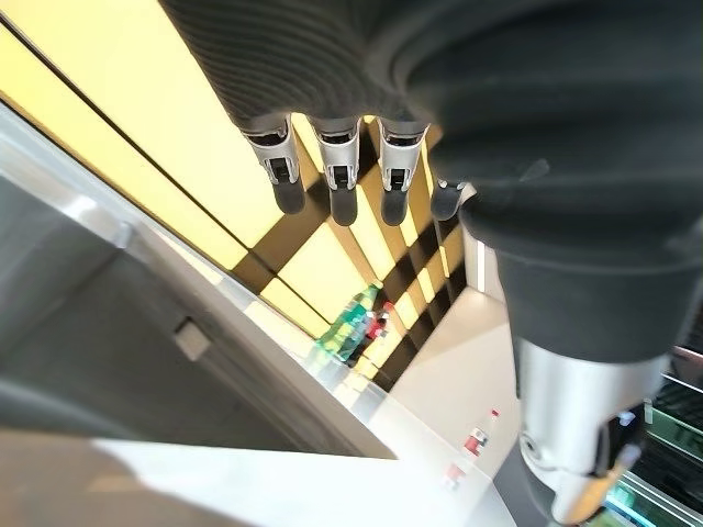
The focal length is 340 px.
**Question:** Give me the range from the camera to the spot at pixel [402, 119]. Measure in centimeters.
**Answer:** 9.7 centimeters

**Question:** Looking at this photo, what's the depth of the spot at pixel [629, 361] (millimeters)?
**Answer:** 73 millimeters

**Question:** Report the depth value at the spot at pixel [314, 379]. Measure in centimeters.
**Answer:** 27.6 centimeters

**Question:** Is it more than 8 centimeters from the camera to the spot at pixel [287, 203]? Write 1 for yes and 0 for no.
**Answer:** 1

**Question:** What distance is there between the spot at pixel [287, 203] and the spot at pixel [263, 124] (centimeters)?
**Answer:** 6.4 centimeters

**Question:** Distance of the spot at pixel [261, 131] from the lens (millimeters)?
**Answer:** 113 millimeters

